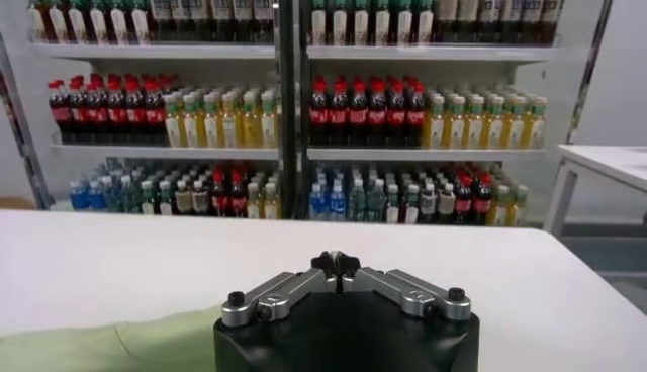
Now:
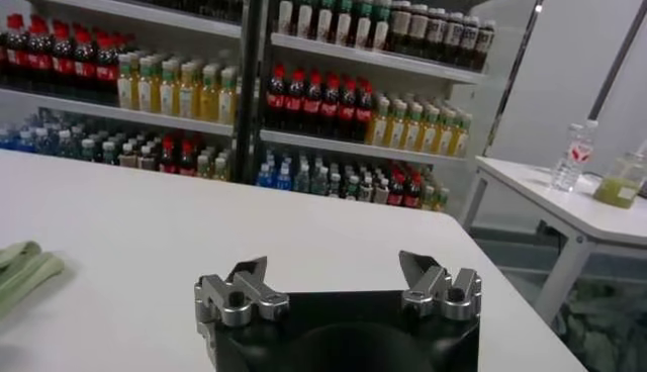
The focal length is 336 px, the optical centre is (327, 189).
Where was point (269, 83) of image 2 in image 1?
[310, 99]
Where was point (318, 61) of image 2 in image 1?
[360, 67]
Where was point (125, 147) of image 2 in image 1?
[180, 183]
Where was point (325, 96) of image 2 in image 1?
[371, 103]
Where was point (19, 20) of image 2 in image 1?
[80, 80]
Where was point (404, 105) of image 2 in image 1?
[462, 99]
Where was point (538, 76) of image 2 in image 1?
[625, 37]
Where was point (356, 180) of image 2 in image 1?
[416, 189]
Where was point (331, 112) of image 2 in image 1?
[379, 120]
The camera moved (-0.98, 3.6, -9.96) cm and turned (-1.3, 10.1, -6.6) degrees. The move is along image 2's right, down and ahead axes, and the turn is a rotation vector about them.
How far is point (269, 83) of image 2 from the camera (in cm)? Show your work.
In image 1: (310, 99)
Lens distortion: small
Without the rotation = (310, 99) rotated by (1.3, -10.1, 6.6) degrees = (261, 84)
Parallax in x = 261 - 269 = -8 px, too small to triangulate
Estimated depth ~ 129.0 cm
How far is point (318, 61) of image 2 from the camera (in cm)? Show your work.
In image 1: (360, 67)
Lens distortion: small
Without the rotation = (360, 67) rotated by (1.3, -10.1, 6.6) degrees = (315, 60)
Parallax in x = 315 - 318 = -3 px, too small to triangulate
Estimated depth ~ 148.8 cm
